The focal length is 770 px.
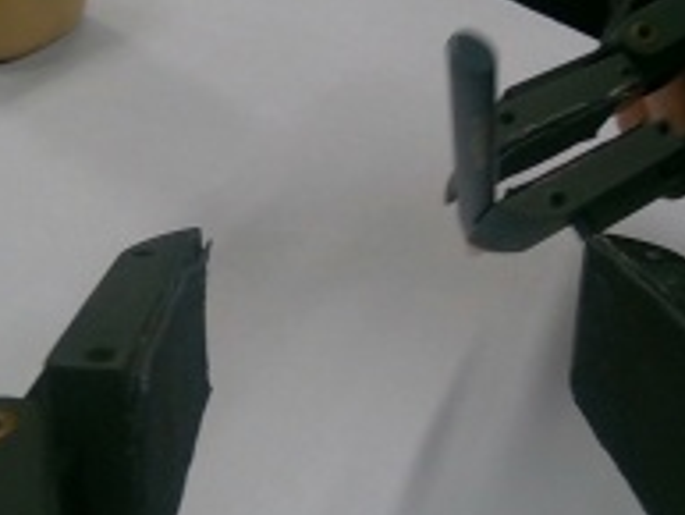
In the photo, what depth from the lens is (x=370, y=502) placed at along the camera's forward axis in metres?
0.211

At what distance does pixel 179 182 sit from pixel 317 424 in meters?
0.111

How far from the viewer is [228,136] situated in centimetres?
31.6

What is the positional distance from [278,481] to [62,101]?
0.178 m

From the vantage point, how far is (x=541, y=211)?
0.149 m

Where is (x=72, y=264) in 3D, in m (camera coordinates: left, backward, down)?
(0.085, -0.240, 0.002)

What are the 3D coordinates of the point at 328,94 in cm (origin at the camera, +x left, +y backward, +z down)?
(0.7, -36.2, -7.6)

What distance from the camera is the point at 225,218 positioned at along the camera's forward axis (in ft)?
0.911

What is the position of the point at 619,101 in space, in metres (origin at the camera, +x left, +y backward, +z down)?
(-0.055, -0.158, -0.031)

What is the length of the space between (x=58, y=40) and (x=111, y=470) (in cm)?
29.6

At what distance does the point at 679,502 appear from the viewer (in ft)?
0.257

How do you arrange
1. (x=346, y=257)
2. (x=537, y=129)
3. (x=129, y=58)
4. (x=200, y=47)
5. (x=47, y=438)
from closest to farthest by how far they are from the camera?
(x=47, y=438)
(x=537, y=129)
(x=346, y=257)
(x=129, y=58)
(x=200, y=47)

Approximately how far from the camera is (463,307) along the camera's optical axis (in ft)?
0.929

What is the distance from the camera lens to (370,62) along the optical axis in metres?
0.397

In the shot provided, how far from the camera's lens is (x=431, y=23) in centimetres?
45.2

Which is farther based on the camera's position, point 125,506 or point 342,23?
point 342,23

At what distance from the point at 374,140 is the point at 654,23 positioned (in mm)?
190

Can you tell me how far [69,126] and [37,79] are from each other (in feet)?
0.102

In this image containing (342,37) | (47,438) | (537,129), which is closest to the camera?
(47,438)

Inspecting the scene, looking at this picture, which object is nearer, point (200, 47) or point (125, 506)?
point (125, 506)

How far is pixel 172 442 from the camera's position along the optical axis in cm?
8.5

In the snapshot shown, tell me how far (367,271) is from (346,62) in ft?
0.492

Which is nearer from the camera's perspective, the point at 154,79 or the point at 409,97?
the point at 154,79
